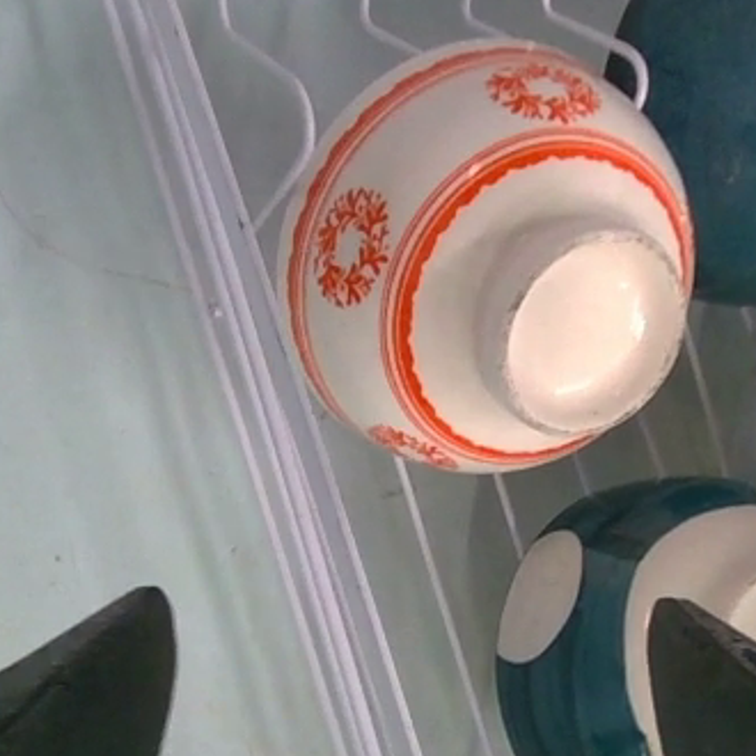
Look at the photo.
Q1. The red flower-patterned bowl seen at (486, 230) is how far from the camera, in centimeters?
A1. 21.9cm, roughly.

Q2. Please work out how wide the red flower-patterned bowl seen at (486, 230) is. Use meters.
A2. I'd say 0.102m.

